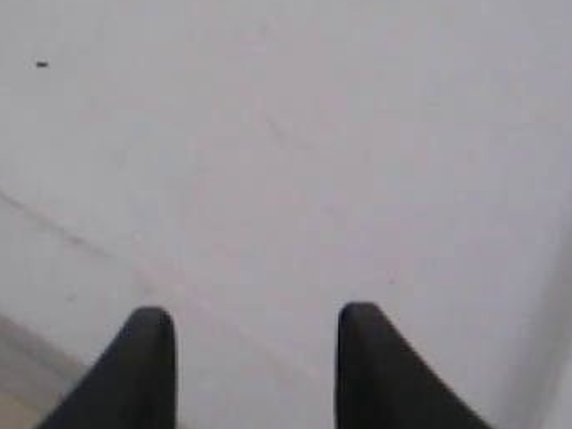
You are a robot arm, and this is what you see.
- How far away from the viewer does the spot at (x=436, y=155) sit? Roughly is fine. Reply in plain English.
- Close to 183 millimeters.
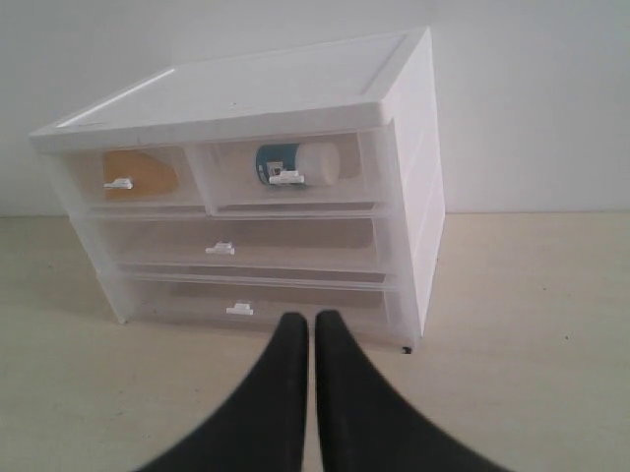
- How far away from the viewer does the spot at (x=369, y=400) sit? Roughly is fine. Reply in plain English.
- Close to 78 millimeters.
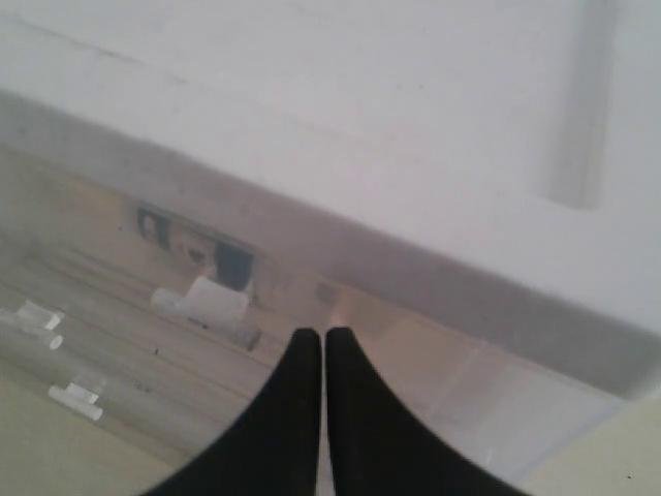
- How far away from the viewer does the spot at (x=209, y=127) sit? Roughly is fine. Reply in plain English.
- Close to 94 millimeters.
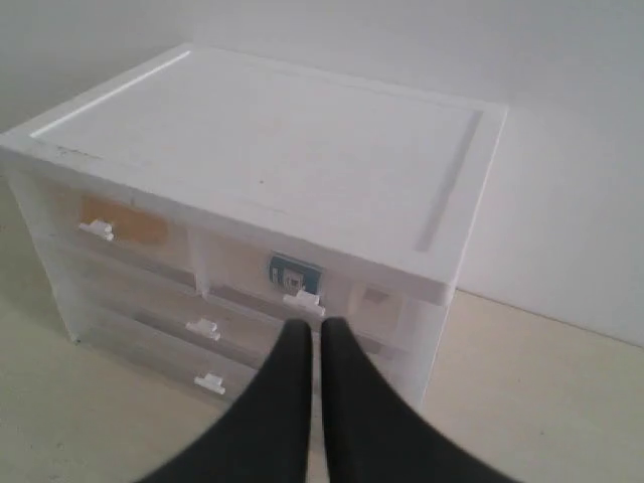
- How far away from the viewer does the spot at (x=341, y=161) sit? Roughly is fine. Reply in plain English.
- Close to 382 millimeters.
